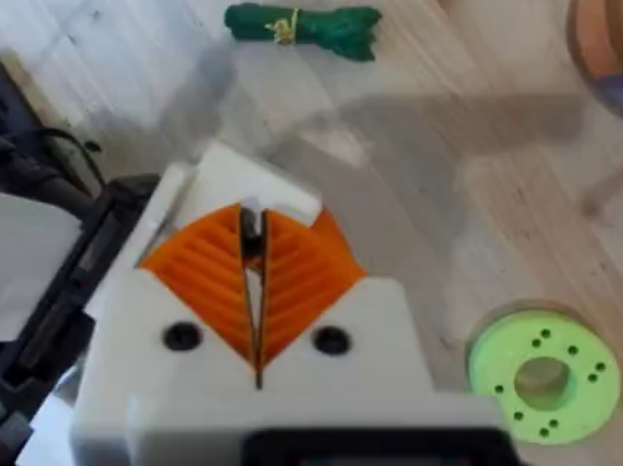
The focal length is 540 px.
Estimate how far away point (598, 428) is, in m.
0.37
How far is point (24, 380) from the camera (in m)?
0.24
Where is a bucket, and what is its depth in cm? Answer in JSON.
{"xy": [585, 47], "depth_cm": 30.4}
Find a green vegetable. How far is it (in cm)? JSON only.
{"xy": [301, 27], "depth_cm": 35.6}
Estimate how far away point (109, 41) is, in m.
0.41
